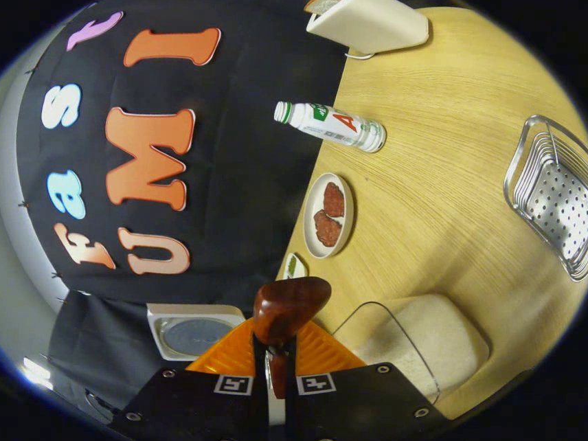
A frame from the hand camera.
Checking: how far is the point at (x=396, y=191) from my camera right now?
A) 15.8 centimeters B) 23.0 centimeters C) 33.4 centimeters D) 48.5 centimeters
C
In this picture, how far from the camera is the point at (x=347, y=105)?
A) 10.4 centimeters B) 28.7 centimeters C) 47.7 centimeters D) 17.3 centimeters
C
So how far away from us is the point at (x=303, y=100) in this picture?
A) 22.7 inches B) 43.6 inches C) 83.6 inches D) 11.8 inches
A
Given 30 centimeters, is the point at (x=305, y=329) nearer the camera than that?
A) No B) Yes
B
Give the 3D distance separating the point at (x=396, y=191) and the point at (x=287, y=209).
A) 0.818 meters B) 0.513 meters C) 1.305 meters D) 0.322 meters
B
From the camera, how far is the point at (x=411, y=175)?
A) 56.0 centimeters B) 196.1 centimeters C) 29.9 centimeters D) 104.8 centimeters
C
